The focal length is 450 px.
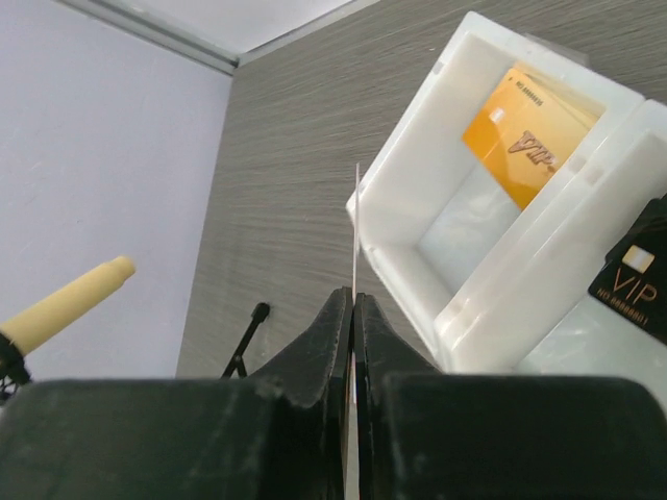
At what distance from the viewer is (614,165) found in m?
0.177

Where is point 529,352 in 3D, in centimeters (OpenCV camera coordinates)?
(11.9, 6.2, 26.6)

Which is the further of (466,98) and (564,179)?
(466,98)

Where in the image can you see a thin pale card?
(355, 219)

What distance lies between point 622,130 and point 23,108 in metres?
0.694

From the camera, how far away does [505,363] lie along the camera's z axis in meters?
0.260

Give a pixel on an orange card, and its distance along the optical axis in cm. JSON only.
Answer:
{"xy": [527, 135], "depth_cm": 25.4}

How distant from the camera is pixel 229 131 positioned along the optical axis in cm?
69.1

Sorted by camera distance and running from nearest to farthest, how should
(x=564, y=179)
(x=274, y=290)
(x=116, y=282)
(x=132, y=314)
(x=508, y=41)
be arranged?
(x=564, y=179) → (x=508, y=41) → (x=116, y=282) → (x=274, y=290) → (x=132, y=314)

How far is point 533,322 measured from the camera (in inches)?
9.48

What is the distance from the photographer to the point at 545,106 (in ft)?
0.812

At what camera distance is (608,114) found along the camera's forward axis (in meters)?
0.182

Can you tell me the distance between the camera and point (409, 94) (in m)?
0.392

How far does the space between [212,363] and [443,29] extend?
0.487m

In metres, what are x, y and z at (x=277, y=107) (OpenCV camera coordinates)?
(-0.071, -0.182, 0.583)

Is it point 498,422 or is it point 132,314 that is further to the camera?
point 132,314

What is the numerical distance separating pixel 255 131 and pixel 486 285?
477 mm

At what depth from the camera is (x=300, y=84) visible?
0.544 metres

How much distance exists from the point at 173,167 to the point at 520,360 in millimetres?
626
